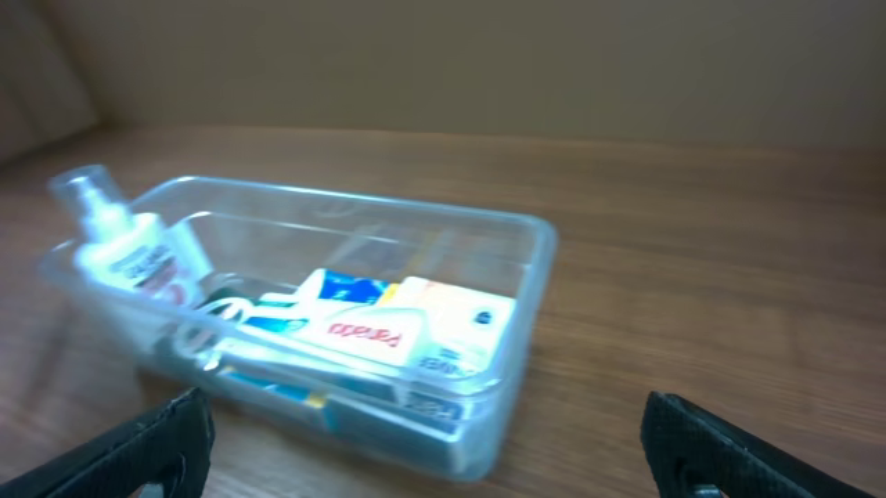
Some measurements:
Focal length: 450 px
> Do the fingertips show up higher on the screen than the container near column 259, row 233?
No.
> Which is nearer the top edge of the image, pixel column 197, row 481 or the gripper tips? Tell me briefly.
The gripper tips are nearer the top of the image than pixel column 197, row 481.
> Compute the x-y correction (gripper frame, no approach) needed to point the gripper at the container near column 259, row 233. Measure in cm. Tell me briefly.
Move the gripper 15.6cm left and 7.8cm down.
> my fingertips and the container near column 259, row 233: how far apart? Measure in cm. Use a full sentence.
The distance from the fingertips to the container near column 259, row 233 is 33.3cm.
